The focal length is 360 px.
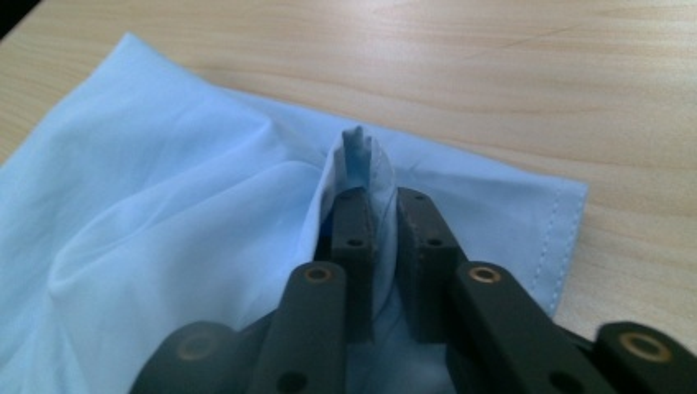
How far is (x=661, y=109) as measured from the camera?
0.380ft

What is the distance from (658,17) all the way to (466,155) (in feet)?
0.302

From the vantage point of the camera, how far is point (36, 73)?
0.977 feet

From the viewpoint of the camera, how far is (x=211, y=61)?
216 millimetres

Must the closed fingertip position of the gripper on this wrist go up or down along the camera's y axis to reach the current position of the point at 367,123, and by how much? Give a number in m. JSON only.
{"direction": "up", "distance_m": 0.038}

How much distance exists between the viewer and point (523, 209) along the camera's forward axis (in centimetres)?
9.6

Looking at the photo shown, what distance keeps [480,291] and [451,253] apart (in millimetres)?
12

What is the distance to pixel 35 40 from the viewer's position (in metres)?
0.335

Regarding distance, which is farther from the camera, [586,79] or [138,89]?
[138,89]

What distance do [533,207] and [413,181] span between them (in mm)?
36

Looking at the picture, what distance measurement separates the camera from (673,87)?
0.386 ft

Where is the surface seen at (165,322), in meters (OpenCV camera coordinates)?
(-0.057, 0.039, 0.110)

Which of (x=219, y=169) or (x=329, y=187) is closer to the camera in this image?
(x=329, y=187)

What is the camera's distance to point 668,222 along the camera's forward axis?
0.101m

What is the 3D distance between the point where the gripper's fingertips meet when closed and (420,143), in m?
0.037

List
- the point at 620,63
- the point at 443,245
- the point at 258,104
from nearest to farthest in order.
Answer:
1. the point at 443,245
2. the point at 620,63
3. the point at 258,104

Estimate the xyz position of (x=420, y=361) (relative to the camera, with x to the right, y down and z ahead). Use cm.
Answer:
(1.7, 4.0, 8.6)

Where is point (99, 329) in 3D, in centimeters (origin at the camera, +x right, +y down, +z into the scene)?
(-8.5, 4.5, 12.1)

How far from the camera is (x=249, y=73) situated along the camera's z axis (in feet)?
0.651

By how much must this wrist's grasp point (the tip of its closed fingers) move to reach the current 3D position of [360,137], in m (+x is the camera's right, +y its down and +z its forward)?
(-0.005, -0.026, 0.006)

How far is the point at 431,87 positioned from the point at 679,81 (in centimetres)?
8.2

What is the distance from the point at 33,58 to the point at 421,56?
35.3 cm

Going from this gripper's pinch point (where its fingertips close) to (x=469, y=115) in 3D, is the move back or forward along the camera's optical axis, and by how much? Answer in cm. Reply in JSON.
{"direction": "forward", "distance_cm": 2.6}

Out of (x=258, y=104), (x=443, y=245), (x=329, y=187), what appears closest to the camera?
(x=443, y=245)

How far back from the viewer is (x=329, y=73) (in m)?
0.176

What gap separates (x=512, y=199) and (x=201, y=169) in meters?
0.121

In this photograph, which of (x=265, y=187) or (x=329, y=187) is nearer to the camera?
(x=329, y=187)
